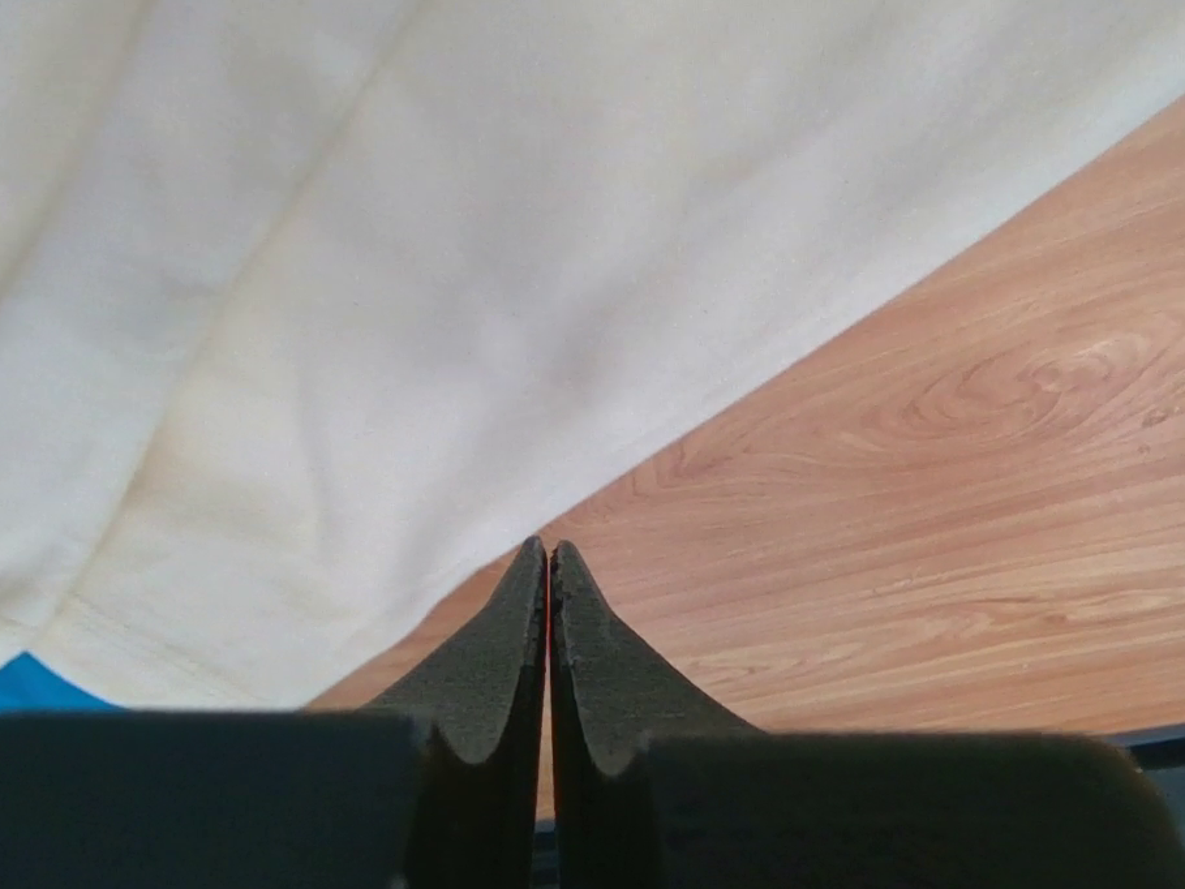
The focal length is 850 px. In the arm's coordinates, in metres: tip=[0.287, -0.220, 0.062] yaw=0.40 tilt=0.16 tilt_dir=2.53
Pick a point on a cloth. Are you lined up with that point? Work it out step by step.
Cloth: at (243, 273)
Going straight down, the gripper lands at: (572, 365)
Error right in the image ~ -0.071 m
Error up in the image ~ 0.020 m
Image right, in the arm's axes = (cos(yaw), sin(yaw)) = (cos(0.40), sin(0.40)) = (0.921, 0.389)
Image up, in the arm's axes = (-sin(yaw), cos(yaw)) = (-0.389, 0.921)
Move = error right * image right + error up * image up = -0.071 * (0.921, 0.389) + 0.020 * (-0.389, 0.921) = (-0.073, -0.009) m
Goal = tip + move = (0.287, -0.220) + (-0.073, -0.009) = (0.214, -0.229) m
Length of the move = sqrt((-0.073)**2 + (-0.009)**2) = 0.074 m
Lined up (within 0.02 m)? 0.074 >= 0.02, so no
